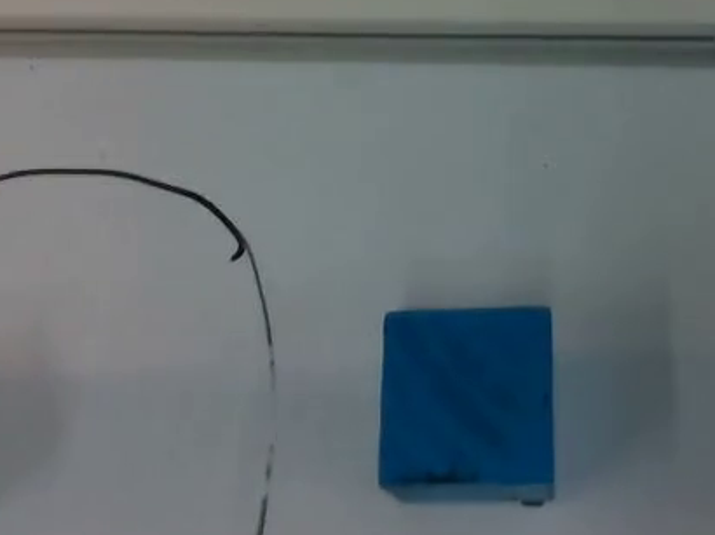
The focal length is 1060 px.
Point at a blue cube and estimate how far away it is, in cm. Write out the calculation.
Pixel: (468, 401)
Endpoints: (381, 406), (553, 406)
Apparent size = 553 − 381 = 172 px
True size ≈ 4.9 cm
Distance = focal length × true size / apparent size = 1060 × 4.9 / 172 = 30.2 cm
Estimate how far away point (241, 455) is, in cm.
35.0
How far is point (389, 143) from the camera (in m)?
0.39
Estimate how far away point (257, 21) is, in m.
0.41
